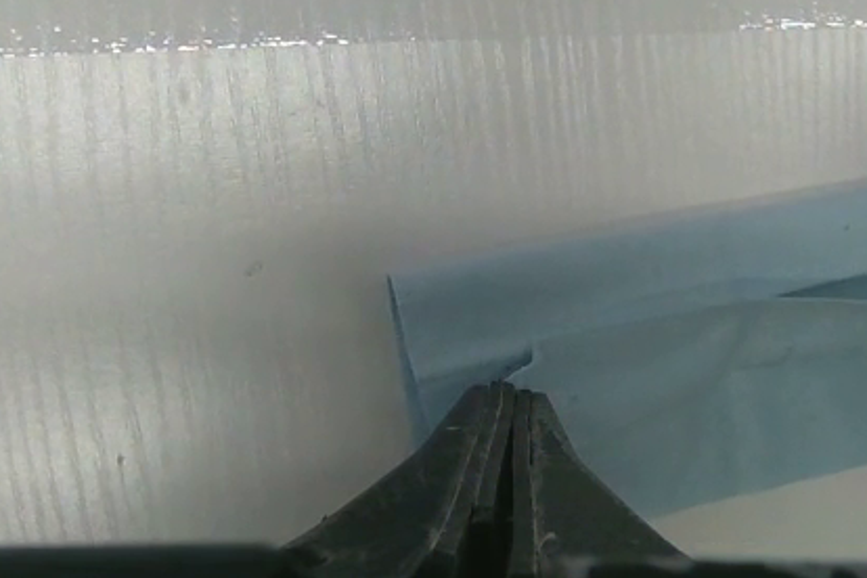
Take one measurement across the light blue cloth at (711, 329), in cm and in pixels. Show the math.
Actual span ≈ 6.7 cm
Edge pixels: (686, 214), (746, 491)
Apparent span = √((746 − 686)² + (491 − 214)²) = 283 px
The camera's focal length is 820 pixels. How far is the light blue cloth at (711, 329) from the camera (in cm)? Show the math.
Depth = focal length × actual span / apparent span = 820 × 6.7 / 283 = 19.4 cm
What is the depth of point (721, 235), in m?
0.177
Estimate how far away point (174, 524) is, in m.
0.156
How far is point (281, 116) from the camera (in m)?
0.150
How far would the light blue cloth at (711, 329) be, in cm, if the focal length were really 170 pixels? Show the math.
Depth = focal length × actual span / apparent span = 170 × 6.7 / 283 = 4.0 cm
